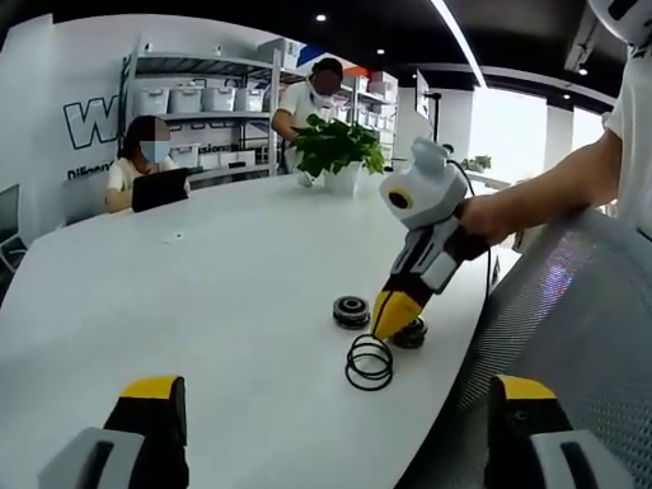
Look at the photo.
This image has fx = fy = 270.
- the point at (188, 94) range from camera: 1.796 metres
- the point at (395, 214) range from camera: 0.280 metres
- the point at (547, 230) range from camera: 0.285 metres
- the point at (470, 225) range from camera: 0.249 metres
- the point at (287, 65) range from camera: 2.531 metres
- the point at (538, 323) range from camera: 0.207 metres
